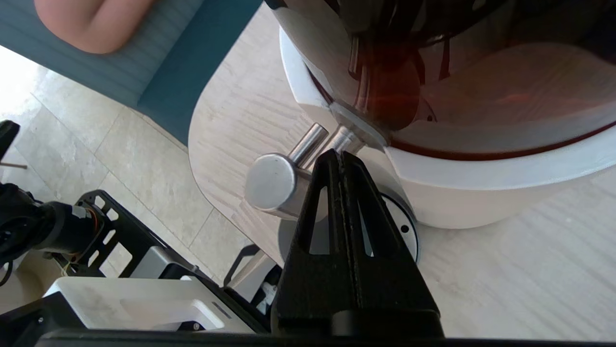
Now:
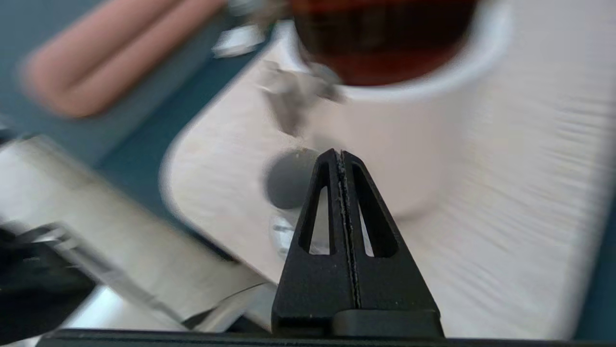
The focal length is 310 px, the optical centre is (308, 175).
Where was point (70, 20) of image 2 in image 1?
out of view
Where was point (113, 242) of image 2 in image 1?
[171, 168]
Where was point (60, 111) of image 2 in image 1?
[82, 52]
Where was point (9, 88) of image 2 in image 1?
[24, 34]
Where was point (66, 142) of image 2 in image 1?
[99, 84]
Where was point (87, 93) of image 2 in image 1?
[102, 28]
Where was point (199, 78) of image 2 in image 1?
out of view
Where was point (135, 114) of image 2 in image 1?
[160, 41]
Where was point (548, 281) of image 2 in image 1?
out of view
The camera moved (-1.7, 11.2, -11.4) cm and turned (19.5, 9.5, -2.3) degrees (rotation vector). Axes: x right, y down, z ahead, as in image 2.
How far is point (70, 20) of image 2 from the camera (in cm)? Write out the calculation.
In image 1: out of view, so can't triangulate
Depth ≈ 91.9 cm
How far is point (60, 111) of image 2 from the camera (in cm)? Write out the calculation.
In image 1: (82, 52)
Lens distortion: small
With the camera's turn undone = (82, 52) rotated by (-19.5, -9.5, 2.3) degrees = (20, 144)
Disparity in x = 20 - 60 = -40 px
Pixels from centre = 20 - 308 = -288 px
Depth = (focal length * move right - pixels from centre * move ahead) / disparity = (310 * (-1.7) - (-288) * (-11.4)) / (-40) = (-527 - 3283.2) / (-40) = -3810.2 / (-40) = 95.3 cm
